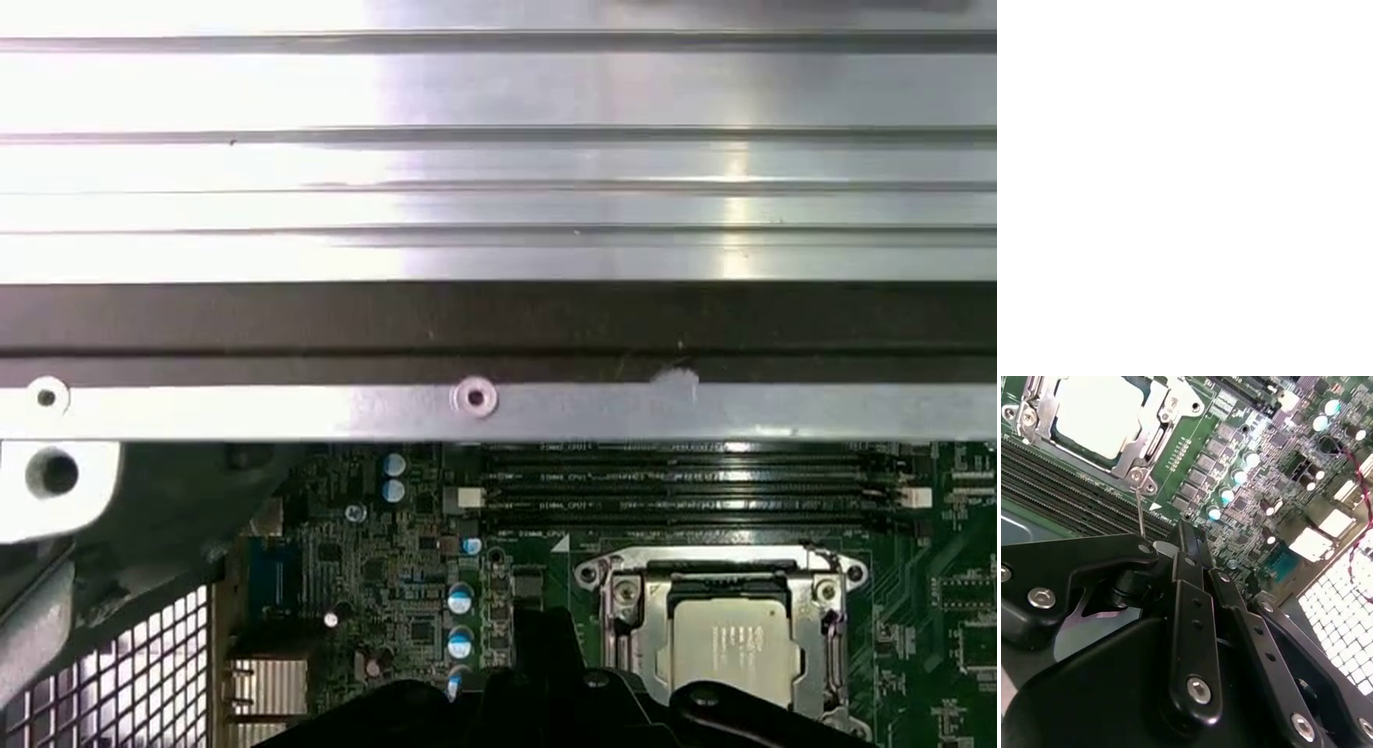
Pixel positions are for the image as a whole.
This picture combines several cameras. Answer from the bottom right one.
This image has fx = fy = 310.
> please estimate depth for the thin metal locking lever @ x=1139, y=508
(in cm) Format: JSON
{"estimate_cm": 20.4}
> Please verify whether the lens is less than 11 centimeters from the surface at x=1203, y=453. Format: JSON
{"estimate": false}
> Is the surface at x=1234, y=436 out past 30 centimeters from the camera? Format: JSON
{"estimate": false}
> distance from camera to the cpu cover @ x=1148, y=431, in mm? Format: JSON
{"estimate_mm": 176}
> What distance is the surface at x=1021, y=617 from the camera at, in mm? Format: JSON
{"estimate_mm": 63}
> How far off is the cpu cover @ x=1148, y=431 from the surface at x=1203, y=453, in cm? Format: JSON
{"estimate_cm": 3.6}
